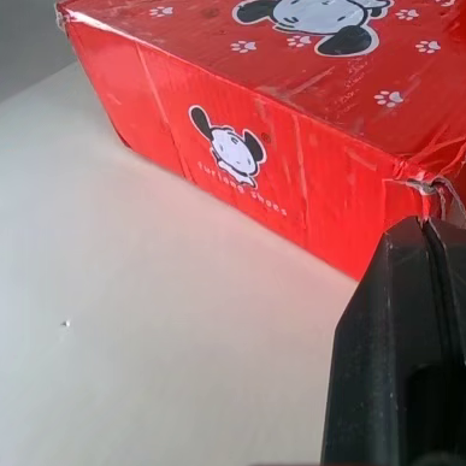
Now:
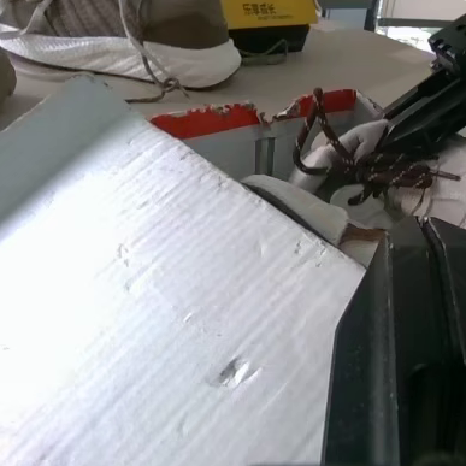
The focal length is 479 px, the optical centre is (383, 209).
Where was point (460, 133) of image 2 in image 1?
moved
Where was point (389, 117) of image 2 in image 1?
moved
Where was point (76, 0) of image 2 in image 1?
out of view
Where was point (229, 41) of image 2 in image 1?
out of view
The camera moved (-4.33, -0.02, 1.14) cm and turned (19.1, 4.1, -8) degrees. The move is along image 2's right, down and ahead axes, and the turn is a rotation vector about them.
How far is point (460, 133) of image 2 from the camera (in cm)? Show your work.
In image 1: it moved, so can't triangulate
Depth ≈ 26.2 cm
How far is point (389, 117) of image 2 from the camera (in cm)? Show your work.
In image 1: it moved, so can't triangulate
Depth ≈ 26.1 cm
